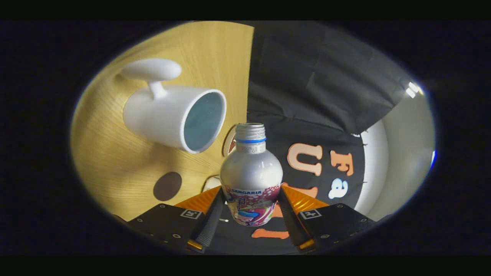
How wide do my fingers need to spread to hold the bottle at (x=251, y=171)? In metres, please. Number only. -> 0.059
What is the depth value of the bottle at (x=251, y=171)? In metres, please. Number only. -> 0.103
